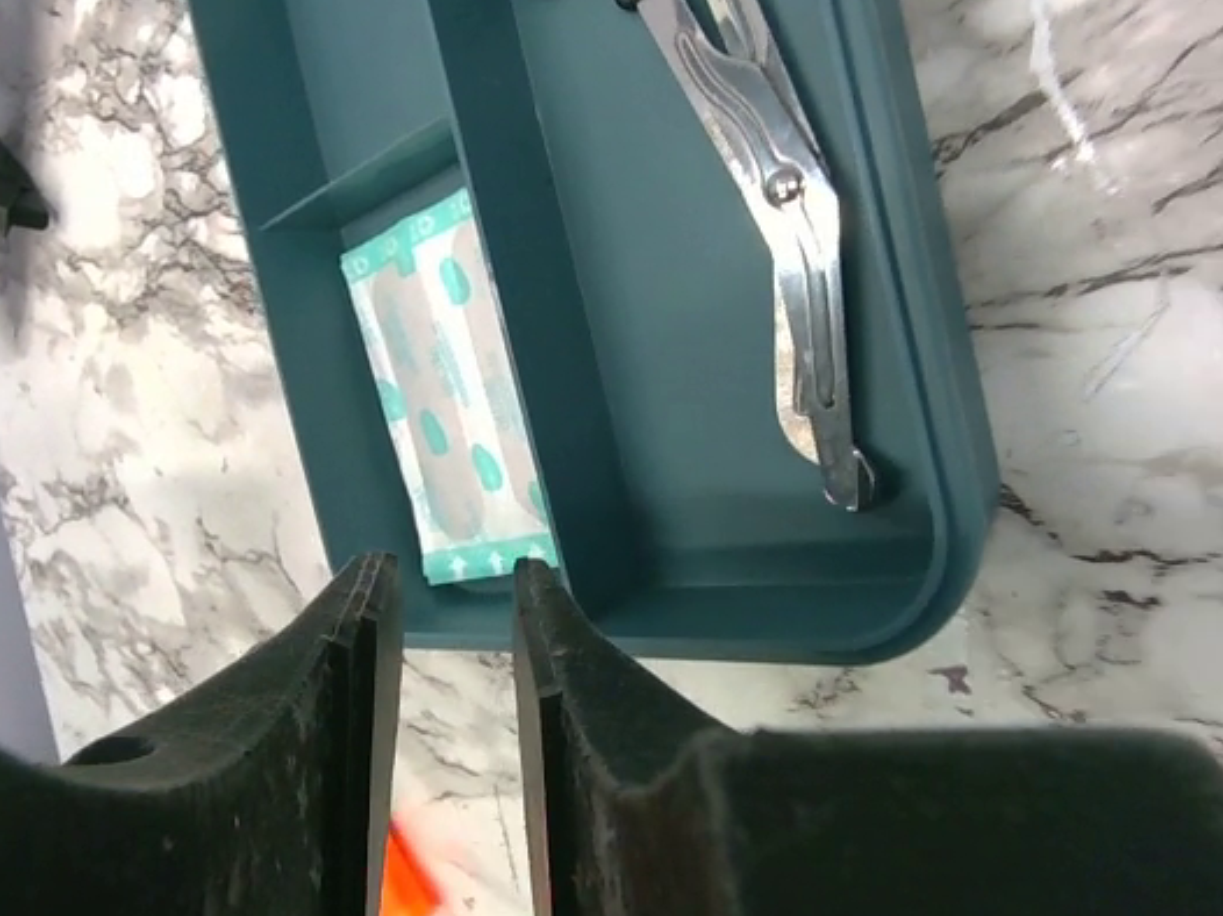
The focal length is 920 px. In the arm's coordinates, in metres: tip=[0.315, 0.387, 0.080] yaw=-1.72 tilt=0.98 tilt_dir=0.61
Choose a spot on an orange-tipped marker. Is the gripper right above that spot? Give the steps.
Orange-tipped marker: at (412, 898)
Spot straight below the gripper: (667, 512)
Offset right in the picture ~ -0.088 m
Offset up in the picture ~ -0.140 m
Picture right, in the arm's axes = (cos(yaw), sin(yaw)) = (cos(-1.72), sin(-1.72)) = (-0.149, -0.989)
Picture up, in the arm's axes = (-sin(yaw), cos(yaw)) = (0.989, -0.149)
Move = offset right * picture right + offset up * picture up = -0.088 * (-0.149, -0.989) + (-0.140) * (0.989, -0.149) = (-0.125, 0.108) m
Target = tip + move = (0.315, 0.387) + (-0.125, 0.108) = (0.190, 0.495) m
Distance to move = sqrt((-0.125)**2 + 0.108**2) = 0.165 m
Lined up (within 0.02 m)? 0.165 >= 0.02, so no
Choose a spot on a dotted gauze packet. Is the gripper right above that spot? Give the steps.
Dotted gauze packet: at (422, 277)
Spot straight below the gripper: (667, 512)
Offset right in the picture ~ -0.068 m
Offset up in the picture ~ 0.047 m
Picture right, in the arm's axes = (cos(yaw), sin(yaw)) = (cos(-1.72), sin(-1.72)) = (-0.149, -0.989)
Picture up, in the arm's axes = (-sin(yaw), cos(yaw)) = (0.989, -0.149)
Move = offset right * picture right + offset up * picture up = -0.068 * (-0.149, -0.989) + 0.047 * (0.989, -0.149) = (0.057, 0.060) m
Target = tip + move = (0.315, 0.387) + (0.057, 0.060) = (0.372, 0.447) m
Distance to move = sqrt(0.057**2 + 0.060**2) = 0.083 m
Lined up (within 0.02 m)? 0.083 >= 0.02, so no
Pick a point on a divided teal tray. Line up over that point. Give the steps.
Divided teal tray: at (384, 75)
Spot straight below the gripper: (667, 512)
Offset right in the picture ~ -0.079 m
Offset up in the picture ~ 0.095 m
Picture right, in the arm's axes = (cos(yaw), sin(yaw)) = (cos(-1.72), sin(-1.72)) = (-0.149, -0.989)
Picture up, in the arm's axes = (-sin(yaw), cos(yaw)) = (0.989, -0.149)
Move = offset right * picture right + offset up * picture up = -0.079 * (-0.149, -0.989) + 0.095 * (0.989, -0.149) = (0.106, 0.064) m
Target = tip + move = (0.315, 0.387) + (0.106, 0.064) = (0.421, 0.451) m
Distance to move = sqrt(0.106**2 + 0.064**2) = 0.124 m
Lined up before the move (within 0.02 m)? 0.124 >= 0.02, so no
